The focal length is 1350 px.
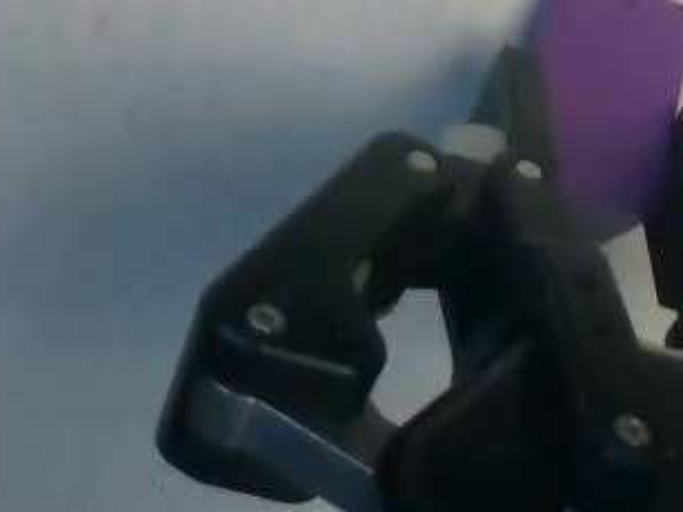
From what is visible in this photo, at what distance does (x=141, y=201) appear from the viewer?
27.6 centimetres

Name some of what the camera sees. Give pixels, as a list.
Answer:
- purple block [610,87]

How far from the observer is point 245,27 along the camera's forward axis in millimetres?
257

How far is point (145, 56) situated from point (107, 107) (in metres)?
0.013

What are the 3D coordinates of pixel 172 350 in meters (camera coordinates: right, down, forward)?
(-0.037, 0.021, 0.297)

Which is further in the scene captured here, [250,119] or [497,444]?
[250,119]

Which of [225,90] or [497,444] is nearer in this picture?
[497,444]

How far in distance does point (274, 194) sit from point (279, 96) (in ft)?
0.070

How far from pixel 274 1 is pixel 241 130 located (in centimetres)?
2.7

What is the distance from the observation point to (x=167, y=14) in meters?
0.255

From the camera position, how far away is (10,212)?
277mm

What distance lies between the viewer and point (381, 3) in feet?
0.837

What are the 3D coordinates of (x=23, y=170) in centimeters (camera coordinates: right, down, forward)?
(-6.2, -1.7, 27.2)

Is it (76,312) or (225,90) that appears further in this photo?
(76,312)

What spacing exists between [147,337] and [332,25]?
8.2cm

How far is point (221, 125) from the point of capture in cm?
26.8

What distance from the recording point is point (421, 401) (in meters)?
0.306

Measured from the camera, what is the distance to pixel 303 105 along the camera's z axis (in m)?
0.266
